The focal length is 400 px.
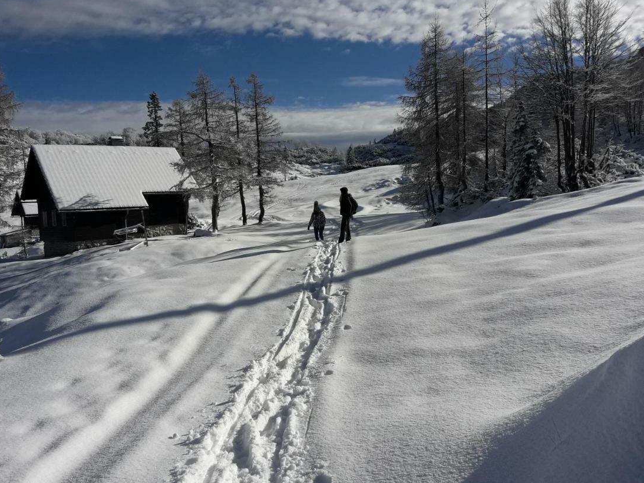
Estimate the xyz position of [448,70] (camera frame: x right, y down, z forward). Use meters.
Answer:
(7.48, -10.12, 23.73)

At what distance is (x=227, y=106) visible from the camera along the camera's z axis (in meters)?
27.9

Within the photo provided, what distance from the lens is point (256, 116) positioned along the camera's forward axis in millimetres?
31245

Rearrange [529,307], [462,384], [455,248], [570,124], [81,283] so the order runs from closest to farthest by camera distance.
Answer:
[462,384], [529,307], [455,248], [81,283], [570,124]

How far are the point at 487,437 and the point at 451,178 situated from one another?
24180 millimetres

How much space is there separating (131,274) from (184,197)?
12492 mm

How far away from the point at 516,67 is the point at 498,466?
25.1 meters

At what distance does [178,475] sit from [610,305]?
4.90 meters

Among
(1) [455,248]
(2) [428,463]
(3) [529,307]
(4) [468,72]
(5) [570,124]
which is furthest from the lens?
(4) [468,72]

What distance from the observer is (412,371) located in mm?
4684

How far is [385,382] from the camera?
461 centimetres

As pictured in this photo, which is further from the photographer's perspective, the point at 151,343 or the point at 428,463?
the point at 151,343

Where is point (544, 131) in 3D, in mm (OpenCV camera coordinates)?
(20107, -10010, 36563)

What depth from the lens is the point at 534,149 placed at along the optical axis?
21499mm

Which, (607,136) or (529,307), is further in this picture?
(607,136)

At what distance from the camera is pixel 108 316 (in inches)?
281

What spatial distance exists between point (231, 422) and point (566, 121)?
22.4 metres

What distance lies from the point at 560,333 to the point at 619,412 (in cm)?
221

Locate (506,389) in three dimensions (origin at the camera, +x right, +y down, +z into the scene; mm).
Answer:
(1761, 1418, 3845)

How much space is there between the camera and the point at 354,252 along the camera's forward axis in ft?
37.0

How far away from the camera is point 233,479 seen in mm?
3444

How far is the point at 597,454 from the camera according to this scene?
2.34 meters

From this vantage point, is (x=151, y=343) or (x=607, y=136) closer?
(x=151, y=343)
